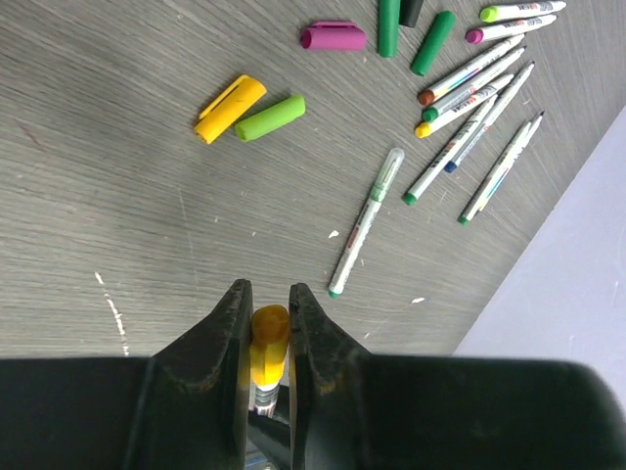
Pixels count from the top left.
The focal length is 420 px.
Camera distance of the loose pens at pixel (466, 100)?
363 millimetres
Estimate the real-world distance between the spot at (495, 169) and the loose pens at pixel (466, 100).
142 millimetres
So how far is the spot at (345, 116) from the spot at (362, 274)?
170 millimetres
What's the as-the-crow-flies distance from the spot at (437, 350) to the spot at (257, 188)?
532 millimetres
